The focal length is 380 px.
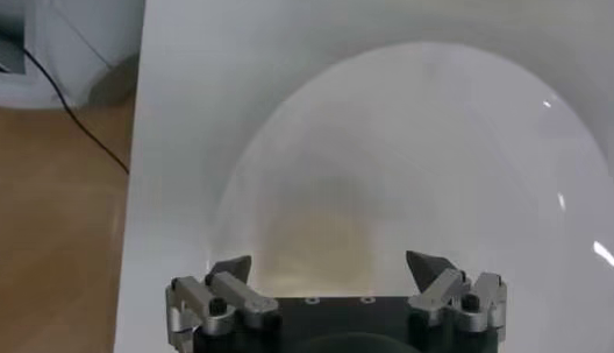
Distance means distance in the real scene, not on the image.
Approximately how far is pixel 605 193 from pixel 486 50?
151mm

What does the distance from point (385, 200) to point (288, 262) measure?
0.081 meters

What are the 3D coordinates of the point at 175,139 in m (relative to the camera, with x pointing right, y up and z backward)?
(-0.087, 0.025, -0.253)

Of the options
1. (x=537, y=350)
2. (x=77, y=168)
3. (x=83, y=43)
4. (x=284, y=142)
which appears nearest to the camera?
(x=284, y=142)

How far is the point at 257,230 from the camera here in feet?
0.848

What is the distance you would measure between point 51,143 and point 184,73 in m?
0.881

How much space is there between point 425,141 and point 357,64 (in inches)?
2.92

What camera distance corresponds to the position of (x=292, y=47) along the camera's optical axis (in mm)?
264

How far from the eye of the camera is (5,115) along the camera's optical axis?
3.009ft

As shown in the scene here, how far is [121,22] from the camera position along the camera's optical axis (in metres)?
0.736

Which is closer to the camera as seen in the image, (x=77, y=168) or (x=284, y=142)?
(x=284, y=142)

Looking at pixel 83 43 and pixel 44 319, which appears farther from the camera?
pixel 44 319

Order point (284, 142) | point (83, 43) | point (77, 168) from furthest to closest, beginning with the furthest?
point (77, 168)
point (83, 43)
point (284, 142)

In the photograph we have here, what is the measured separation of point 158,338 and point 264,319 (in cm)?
14.4

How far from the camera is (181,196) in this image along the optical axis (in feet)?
0.838

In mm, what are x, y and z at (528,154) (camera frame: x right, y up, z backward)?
(171, 17, -291)

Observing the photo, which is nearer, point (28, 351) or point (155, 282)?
point (155, 282)

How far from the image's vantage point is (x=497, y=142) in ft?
0.938

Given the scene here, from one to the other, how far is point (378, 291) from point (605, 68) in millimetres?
263

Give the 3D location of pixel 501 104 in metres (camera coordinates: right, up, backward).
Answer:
(0.146, 0.054, -0.282)

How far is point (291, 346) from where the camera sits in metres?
0.139

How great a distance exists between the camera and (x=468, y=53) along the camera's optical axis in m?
0.271

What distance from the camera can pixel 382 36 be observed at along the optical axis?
275mm
